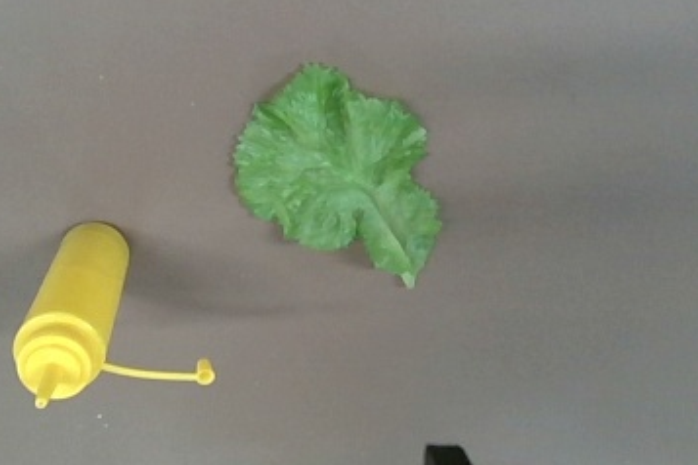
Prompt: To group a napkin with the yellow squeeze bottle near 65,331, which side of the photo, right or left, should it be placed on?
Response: left

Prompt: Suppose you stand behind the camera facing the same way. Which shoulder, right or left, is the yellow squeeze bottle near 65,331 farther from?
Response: right

